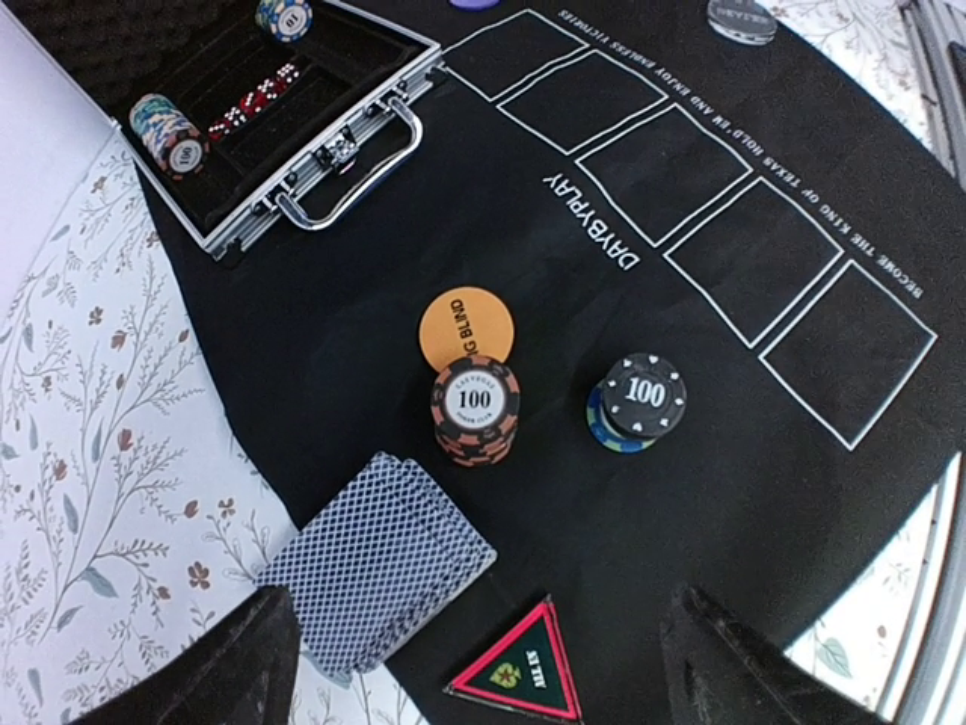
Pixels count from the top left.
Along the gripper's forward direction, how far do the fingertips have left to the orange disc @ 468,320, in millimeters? 184
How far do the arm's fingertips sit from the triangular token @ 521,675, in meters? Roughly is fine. 0.15
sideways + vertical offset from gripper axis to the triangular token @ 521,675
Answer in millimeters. right: 20 and down: 138
